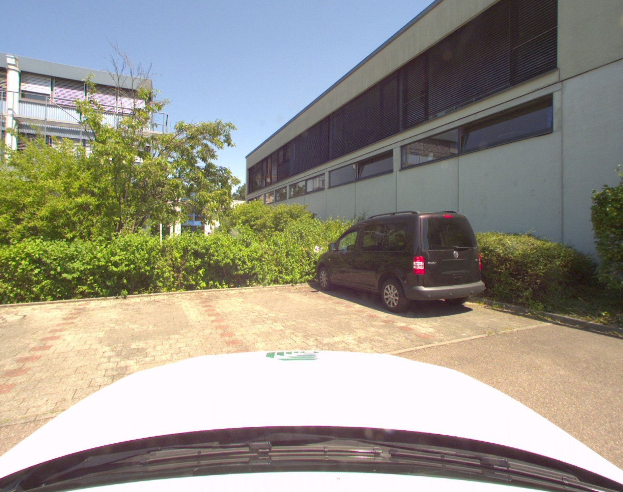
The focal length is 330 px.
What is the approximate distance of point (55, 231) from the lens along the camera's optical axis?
24.0 ft

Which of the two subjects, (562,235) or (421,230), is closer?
(421,230)

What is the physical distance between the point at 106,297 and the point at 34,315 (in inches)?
60.1

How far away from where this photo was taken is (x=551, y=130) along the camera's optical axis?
836 cm

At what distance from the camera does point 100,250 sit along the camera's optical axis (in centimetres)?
724

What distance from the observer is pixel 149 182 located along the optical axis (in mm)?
9896

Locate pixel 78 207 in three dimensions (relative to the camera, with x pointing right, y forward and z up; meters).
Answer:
(-5.84, 7.69, 0.94)

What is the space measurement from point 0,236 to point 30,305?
6.32 feet

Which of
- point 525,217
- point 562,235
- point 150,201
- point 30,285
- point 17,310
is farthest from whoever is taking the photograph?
point 150,201

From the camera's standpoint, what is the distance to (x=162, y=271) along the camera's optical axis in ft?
26.0

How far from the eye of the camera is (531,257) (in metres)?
6.49

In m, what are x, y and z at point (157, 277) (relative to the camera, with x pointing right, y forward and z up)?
(-3.84, 7.87, -0.76)

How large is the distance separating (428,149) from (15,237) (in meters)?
12.9

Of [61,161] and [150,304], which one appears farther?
[61,161]

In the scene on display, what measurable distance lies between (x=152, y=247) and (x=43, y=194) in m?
2.81

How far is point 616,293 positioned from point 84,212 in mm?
11250

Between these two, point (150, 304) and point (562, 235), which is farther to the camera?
point (562, 235)

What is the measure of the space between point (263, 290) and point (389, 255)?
139 inches

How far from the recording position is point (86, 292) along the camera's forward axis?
7.16 metres

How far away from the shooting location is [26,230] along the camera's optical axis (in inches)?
285

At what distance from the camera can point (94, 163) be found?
323 inches

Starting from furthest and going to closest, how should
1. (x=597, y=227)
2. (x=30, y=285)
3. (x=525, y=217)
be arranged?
(x=525, y=217) > (x=30, y=285) > (x=597, y=227)

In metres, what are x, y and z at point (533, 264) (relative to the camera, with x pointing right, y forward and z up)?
(4.24, 6.69, -0.34)
